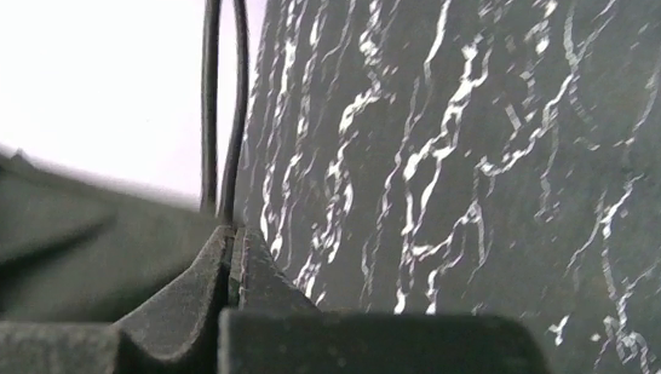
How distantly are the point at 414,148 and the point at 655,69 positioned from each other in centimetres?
17.4

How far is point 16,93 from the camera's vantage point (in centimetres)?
60.2

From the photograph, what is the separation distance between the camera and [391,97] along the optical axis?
44.8 cm

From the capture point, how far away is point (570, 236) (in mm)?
305

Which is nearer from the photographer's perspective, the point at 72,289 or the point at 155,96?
the point at 72,289

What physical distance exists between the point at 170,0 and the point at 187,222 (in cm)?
59.4

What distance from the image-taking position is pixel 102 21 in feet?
2.06

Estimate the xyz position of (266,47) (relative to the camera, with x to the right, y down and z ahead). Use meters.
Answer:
(-0.084, -0.181, 0.675)

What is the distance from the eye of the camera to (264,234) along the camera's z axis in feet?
2.10

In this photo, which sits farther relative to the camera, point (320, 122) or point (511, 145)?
point (320, 122)

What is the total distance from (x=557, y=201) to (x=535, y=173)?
2.2cm

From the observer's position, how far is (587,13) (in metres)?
0.30

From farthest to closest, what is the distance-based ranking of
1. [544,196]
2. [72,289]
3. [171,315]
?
[544,196] > [72,289] > [171,315]

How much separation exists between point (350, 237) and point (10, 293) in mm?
359

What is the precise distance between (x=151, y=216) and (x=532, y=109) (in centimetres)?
25.4

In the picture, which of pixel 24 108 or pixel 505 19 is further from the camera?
pixel 24 108

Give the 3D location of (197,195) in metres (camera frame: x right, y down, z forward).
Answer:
(-0.195, 0.012, 0.753)

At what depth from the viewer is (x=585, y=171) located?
0.30m

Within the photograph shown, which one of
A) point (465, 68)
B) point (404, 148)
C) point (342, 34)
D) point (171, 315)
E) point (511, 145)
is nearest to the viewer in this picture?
point (171, 315)

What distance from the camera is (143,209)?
154mm

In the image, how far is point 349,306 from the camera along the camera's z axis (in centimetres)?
47.6

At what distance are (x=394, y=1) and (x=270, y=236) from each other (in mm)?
305

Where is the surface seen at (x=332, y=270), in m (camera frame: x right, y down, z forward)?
(0.000, 0.079, 0.507)
